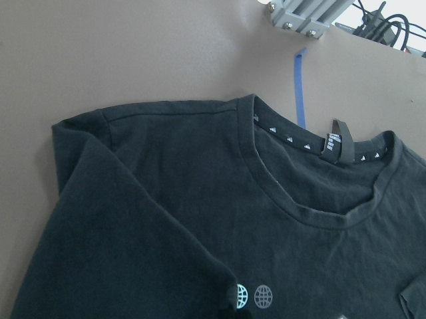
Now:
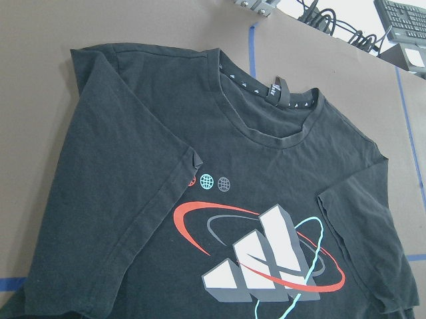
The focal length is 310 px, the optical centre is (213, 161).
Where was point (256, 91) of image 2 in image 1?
[307, 146]
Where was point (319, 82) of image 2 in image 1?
[392, 118]
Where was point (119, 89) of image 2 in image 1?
[110, 175]
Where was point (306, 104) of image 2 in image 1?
[377, 155]
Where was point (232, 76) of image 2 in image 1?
[273, 130]
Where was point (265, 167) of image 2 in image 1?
[323, 260]
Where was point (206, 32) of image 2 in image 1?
[235, 71]
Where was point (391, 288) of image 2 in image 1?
out of view
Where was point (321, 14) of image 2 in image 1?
[388, 20]
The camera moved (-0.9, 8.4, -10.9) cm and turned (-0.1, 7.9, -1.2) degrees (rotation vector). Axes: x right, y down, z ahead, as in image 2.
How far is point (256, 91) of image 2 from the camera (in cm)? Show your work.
Match in image 1: (307, 146)
Lens distortion: small
Without the rotation = (307, 146) rotated by (0.1, -7.9, 1.2) degrees = (262, 147)
Parallax in y = 147 − 91 = 56 px
Pixels from centre = 147 − 161 = -14 px
Depth = (focal length × move down − pixels from centre × move ahead) ÷ parallax = (310 × 8.4 − (-14) × (-10.9)) ÷ 56 = (2604 − 152.6) ÷ 56 = 2451.4 ÷ 56 = 43.8 cm
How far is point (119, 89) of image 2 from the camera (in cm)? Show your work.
Match in image 1: (110, 175)
Lens distortion: small
Without the rotation = (110, 175) rotated by (0.1, -7.9, 1.2) degrees = (60, 173)
Parallax in y = 173 − 89 = 84 px
Pixels from centre = 173 − 161 = 12 px
Depth = (focal length × move down − pixels from centre × move ahead) ÷ parallax = (310 × 8.4 − 12 × (-10.9)) ÷ 84 = (2604 − (-130.8)) ÷ 84 = 2734.8 ÷ 84 = 32.6 cm
